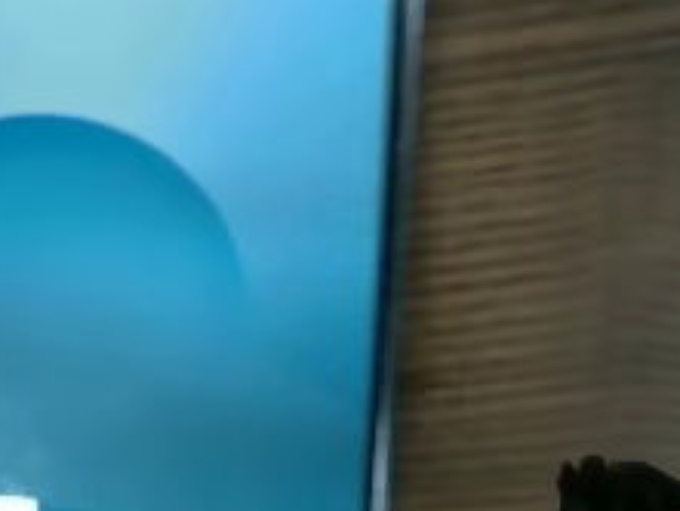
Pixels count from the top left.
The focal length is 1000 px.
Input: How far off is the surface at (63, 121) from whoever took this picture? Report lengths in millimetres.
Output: 94 millimetres.
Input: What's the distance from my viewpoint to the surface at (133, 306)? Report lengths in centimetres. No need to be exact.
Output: 10 centimetres.
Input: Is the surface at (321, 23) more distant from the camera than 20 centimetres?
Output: No.
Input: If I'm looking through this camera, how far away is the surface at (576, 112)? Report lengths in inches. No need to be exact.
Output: 4 inches.
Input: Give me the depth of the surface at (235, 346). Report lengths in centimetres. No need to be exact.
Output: 11 centimetres.
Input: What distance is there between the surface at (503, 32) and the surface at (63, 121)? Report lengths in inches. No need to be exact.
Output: 2 inches.
